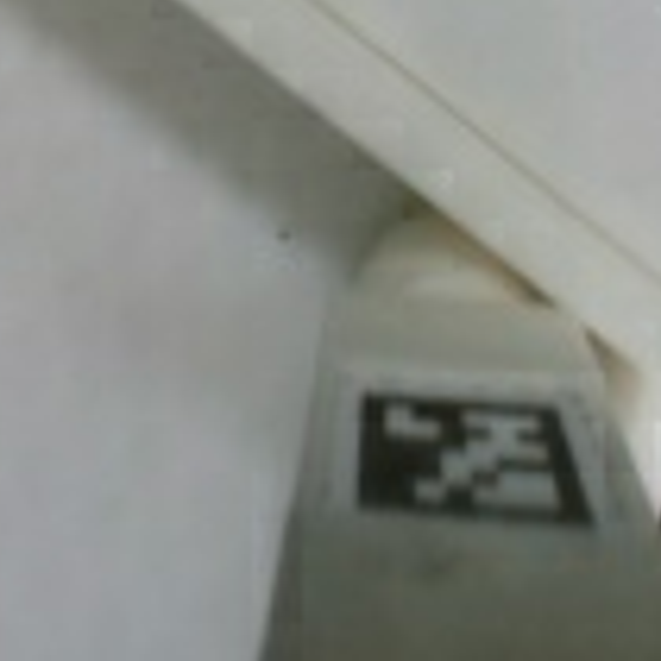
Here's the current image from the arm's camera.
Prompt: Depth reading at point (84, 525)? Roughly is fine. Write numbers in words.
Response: One hundred fifty-four millimetres

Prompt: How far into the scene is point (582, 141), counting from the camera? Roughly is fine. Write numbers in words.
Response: One hundred fifteen millimetres

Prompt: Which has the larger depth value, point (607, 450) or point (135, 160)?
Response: Point (135, 160)

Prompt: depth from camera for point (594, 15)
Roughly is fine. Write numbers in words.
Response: One hundred thirteen millimetres

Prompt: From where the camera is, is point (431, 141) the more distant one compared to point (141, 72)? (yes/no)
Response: No

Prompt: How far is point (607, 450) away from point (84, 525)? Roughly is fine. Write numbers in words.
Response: Ninety-three millimetres

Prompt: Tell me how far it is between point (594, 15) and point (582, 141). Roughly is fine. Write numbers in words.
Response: Eight millimetres

